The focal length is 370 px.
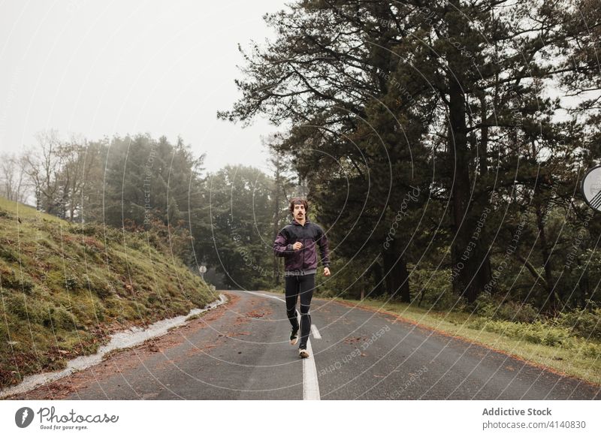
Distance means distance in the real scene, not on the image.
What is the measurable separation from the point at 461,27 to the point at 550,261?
15923 millimetres

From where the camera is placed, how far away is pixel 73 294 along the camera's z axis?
29.0 feet

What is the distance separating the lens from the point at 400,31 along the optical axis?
1752cm

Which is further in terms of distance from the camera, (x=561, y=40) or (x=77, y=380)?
(x=561, y=40)

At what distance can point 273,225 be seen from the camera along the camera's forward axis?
44375 millimetres

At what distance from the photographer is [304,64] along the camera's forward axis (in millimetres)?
19688

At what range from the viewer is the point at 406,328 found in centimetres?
1047

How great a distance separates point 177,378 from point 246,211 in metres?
42.1

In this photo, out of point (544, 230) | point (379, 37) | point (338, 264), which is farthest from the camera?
point (338, 264)

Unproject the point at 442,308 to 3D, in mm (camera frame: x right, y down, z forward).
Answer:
(7150, 4546, 18797)

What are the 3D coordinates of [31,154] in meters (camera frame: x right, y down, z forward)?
(-24.56, -5.86, 34.12)

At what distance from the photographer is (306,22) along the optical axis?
725 inches

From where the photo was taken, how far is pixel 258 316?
13.3 meters

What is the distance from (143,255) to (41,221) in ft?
19.1

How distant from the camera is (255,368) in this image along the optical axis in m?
5.29

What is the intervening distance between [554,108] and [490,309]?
7.96 metres

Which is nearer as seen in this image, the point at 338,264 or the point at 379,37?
the point at 379,37

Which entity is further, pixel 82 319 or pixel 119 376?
pixel 82 319

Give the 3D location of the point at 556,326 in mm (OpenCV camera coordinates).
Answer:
(8372, 3528, 12250)

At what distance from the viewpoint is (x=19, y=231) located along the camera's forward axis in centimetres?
1031

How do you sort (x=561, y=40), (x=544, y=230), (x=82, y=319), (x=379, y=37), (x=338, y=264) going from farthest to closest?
(x=338, y=264), (x=544, y=230), (x=379, y=37), (x=561, y=40), (x=82, y=319)

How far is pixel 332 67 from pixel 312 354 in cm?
1774

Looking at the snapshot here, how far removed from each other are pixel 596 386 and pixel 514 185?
12.5 m
